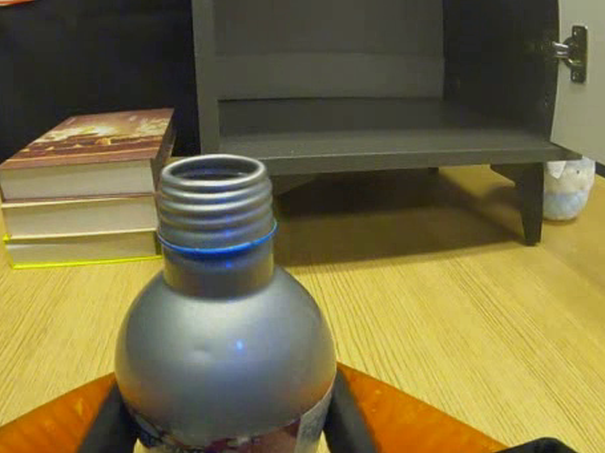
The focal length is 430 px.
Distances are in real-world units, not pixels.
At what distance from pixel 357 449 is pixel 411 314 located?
0.271 metres

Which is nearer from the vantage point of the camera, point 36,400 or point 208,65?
point 36,400

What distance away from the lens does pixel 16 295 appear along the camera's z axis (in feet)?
1.107

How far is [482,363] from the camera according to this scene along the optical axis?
0.972 ft

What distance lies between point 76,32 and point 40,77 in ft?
0.414

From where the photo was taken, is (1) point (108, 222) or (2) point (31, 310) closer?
(2) point (31, 310)

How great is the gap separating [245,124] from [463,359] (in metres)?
0.331

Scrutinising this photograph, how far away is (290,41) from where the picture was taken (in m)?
0.538

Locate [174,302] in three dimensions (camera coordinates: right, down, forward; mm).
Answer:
(-32, 22, 103)

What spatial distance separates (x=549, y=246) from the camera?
0.459m

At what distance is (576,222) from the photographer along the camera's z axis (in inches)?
20.30

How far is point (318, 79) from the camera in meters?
0.570

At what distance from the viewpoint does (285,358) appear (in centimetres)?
10.3

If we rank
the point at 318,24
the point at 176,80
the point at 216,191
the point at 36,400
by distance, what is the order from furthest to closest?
the point at 176,80 → the point at 318,24 → the point at 36,400 → the point at 216,191

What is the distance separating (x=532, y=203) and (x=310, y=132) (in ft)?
0.884

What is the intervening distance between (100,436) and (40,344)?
0.809ft

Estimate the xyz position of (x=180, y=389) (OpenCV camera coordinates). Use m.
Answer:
(-0.028, 0.047, 0.096)

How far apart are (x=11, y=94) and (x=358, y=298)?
2.533 ft

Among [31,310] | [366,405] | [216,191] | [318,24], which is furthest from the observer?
[318,24]

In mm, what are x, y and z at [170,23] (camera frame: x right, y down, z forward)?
(-222, -409, 645)

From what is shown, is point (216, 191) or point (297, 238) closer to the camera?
point (216, 191)

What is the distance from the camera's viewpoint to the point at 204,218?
0.090 meters

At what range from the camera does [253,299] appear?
105 millimetres
